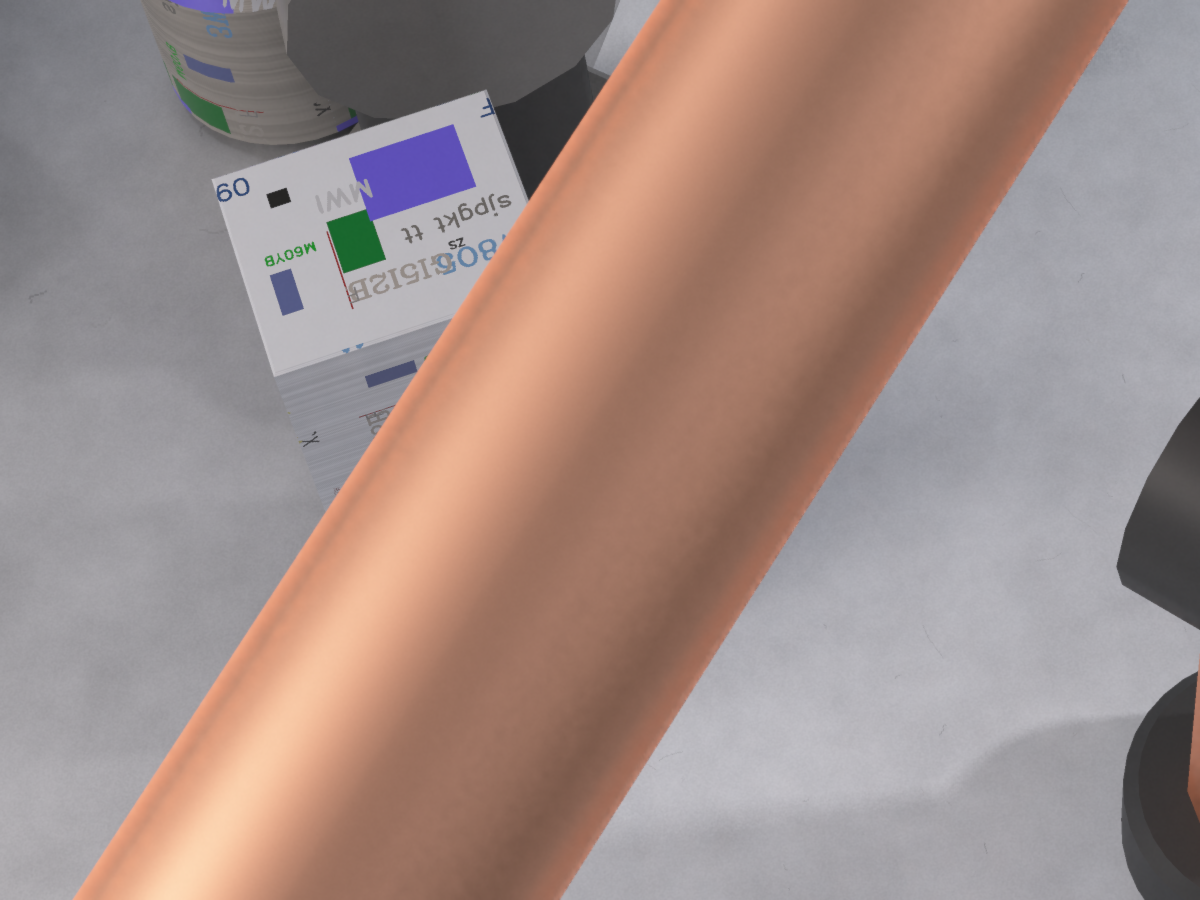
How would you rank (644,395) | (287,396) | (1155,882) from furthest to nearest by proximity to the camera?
(1155,882)
(287,396)
(644,395)

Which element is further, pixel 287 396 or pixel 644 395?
pixel 287 396

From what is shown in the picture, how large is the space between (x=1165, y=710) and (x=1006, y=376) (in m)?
0.14

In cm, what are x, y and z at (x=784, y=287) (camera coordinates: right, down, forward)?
(2.1, -1.9, 38.0)

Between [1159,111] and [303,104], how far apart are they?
10.77 inches

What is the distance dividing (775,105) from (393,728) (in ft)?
0.28

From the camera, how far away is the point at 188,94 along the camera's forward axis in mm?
1078

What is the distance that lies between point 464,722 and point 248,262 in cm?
46.0

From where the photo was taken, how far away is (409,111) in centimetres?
89.8

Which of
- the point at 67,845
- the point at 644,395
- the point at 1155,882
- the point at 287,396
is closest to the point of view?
the point at 644,395

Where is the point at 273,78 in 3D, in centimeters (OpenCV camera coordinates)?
(-10.3, -11.8, 105.0)

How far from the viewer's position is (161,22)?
1.04 metres

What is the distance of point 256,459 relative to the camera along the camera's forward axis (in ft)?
3.37

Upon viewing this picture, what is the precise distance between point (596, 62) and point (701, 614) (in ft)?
2.36

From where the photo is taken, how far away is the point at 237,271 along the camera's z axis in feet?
3.49

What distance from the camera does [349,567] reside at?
381 mm

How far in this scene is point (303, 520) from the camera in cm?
101.5

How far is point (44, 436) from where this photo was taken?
1041 millimetres

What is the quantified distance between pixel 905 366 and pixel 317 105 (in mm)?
209

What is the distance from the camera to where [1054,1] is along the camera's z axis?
39.0 cm

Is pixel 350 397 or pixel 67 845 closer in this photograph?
pixel 350 397

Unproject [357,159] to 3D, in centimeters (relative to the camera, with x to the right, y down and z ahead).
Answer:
(-6.1, -7.3, 83.2)
